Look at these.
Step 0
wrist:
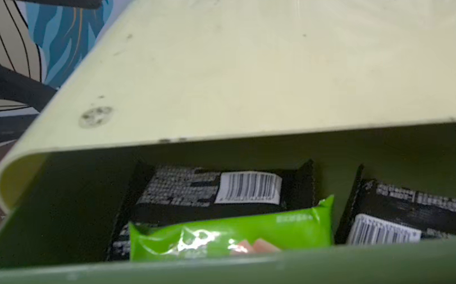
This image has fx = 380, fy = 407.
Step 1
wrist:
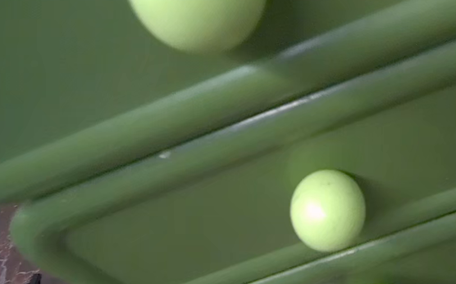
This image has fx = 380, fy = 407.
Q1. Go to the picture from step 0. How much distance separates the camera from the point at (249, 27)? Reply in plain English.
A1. It's 15.7 centimetres away.

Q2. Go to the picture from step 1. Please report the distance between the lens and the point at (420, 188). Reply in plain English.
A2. The depth is 11.7 centimetres.

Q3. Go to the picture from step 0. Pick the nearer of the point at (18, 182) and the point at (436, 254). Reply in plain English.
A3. It's the point at (436, 254).

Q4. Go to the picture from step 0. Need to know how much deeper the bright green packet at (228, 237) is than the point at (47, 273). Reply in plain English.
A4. 3.8 centimetres, approximately.

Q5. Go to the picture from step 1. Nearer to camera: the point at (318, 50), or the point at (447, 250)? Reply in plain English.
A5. The nearer one is the point at (318, 50).

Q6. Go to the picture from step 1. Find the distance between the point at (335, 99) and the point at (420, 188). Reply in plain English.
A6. approx 4.9 centimetres

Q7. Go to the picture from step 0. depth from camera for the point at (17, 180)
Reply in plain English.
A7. 13.7 centimetres, roughly.

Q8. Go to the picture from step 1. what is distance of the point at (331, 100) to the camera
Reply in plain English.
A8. It's 9.7 centimetres away.

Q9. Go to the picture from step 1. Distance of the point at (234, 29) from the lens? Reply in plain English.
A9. Looks like 7.4 centimetres.

